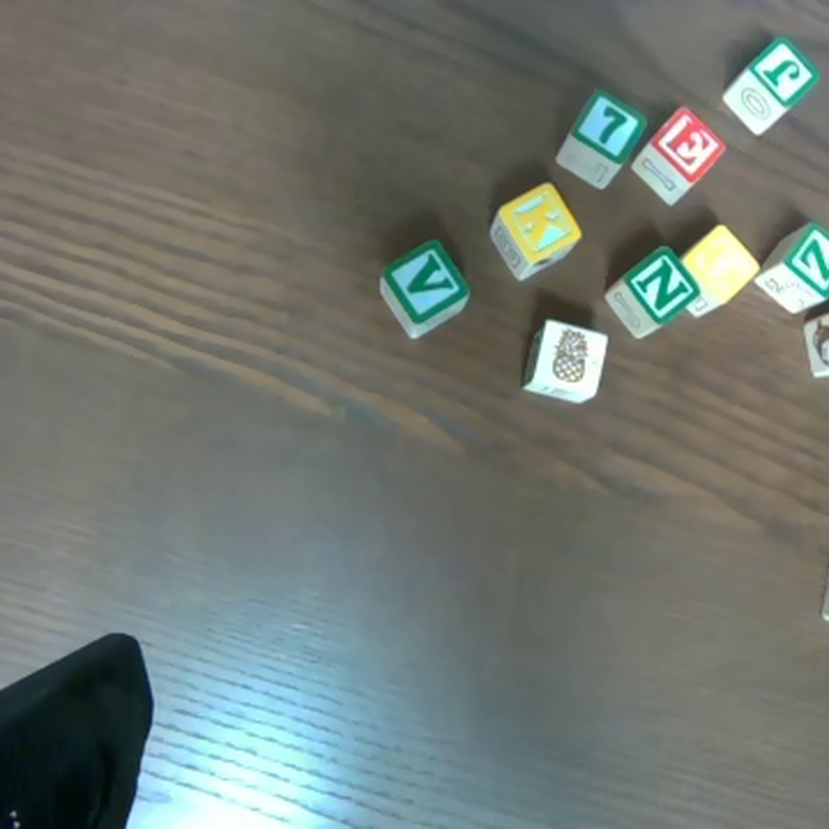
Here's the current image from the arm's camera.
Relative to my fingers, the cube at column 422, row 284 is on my left.
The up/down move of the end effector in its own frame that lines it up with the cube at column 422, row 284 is 2.3 cm down.
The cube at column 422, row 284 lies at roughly 33.6 cm from the camera.
